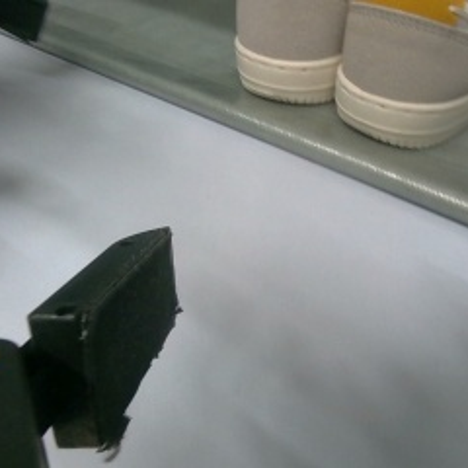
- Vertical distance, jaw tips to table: 0.028 m
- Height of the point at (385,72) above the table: 0.034 m
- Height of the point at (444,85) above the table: 0.031 m
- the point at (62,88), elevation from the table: 0.000 m
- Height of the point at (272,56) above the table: 0.027 m
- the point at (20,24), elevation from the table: 0.031 m
